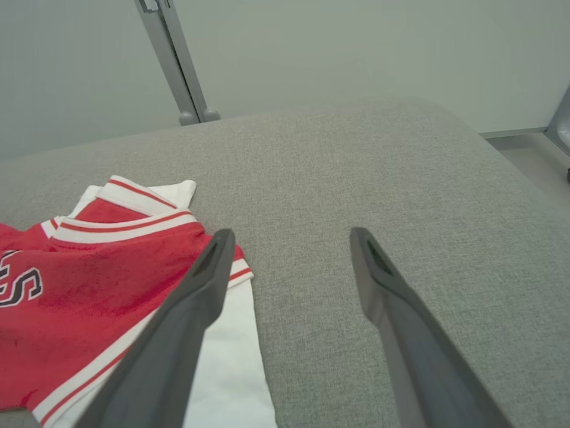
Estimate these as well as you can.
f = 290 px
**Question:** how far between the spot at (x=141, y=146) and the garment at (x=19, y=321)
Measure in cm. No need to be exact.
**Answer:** around 27 centimeters

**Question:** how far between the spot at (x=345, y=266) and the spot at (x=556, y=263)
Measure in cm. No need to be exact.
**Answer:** around 16 centimeters

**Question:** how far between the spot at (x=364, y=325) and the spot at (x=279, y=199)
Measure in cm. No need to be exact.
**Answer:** around 14 centimeters

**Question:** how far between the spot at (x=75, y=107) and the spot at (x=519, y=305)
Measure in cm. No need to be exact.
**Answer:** around 94 centimeters

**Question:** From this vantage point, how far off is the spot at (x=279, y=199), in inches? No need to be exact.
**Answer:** around 11 inches

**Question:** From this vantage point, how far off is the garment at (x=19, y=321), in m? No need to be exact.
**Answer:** around 0.20 meters

